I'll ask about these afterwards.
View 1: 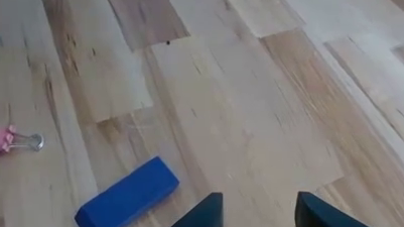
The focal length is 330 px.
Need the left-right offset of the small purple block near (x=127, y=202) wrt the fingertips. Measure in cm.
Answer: 6.2 cm left
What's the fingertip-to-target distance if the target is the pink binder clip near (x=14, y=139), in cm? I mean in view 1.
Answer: 14.9 cm
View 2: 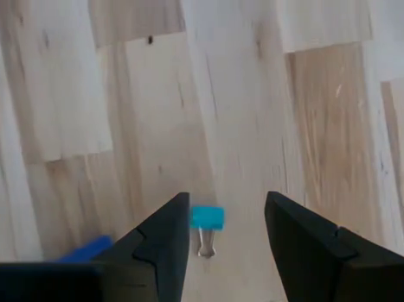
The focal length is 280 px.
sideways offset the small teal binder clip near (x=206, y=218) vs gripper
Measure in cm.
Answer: 1.0 cm left
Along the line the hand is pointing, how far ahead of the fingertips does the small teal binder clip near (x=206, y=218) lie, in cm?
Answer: 1.8 cm
